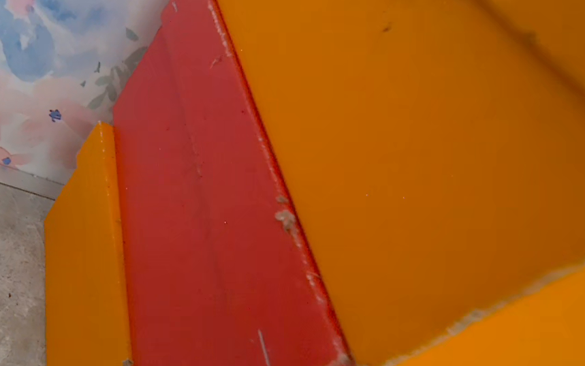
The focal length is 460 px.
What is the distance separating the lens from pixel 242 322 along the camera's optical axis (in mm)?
170

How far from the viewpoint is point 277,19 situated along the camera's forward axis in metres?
0.214

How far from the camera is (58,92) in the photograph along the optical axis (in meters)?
0.359

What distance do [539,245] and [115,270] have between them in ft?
0.663

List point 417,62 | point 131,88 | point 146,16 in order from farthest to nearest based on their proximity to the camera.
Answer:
point 146,16, point 131,88, point 417,62

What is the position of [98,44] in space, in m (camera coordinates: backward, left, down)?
(-0.348, 0.155, -0.105)

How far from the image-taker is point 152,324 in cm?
21.4

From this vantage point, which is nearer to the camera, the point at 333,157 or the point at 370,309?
the point at 370,309

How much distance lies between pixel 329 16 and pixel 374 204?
7.7cm

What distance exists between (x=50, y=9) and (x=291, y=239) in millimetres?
273

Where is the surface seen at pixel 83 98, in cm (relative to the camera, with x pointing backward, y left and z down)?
(-37.3, 18.2, -7.0)

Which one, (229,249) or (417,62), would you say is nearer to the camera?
(417,62)

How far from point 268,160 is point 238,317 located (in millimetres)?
58

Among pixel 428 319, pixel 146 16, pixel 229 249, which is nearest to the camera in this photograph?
pixel 428 319

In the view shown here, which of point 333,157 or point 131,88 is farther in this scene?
point 131,88

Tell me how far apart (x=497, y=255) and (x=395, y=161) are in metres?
0.038

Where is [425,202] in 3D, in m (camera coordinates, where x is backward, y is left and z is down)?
(-0.138, -0.033, 0.005)

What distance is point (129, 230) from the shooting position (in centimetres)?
25.9

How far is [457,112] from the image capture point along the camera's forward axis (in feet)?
0.458

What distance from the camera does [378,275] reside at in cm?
14.0

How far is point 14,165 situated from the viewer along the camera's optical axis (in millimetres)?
386

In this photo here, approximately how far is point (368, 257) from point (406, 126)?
38mm

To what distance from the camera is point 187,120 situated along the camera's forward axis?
24.1 cm
